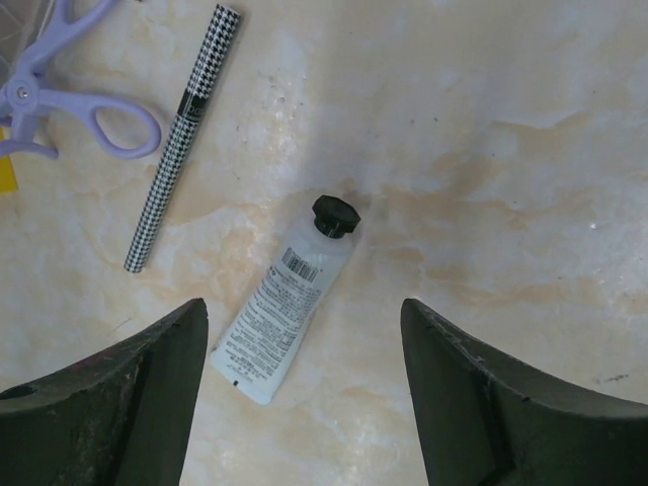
depth to point column 44, row 390:
71 mm
point column 181, row 371 depth estimate:
114 mm
farther target (point column 250, row 394, point column 314, row 307):
point column 250, row 394
point column 4, row 192 distance from viewpoint:
241 mm
point column 275, row 414 camera distance:
218 mm
point column 310, row 400 depth (from camera):
208 mm
3D distance between point column 44, row 390 and point column 181, row 371:
45 mm
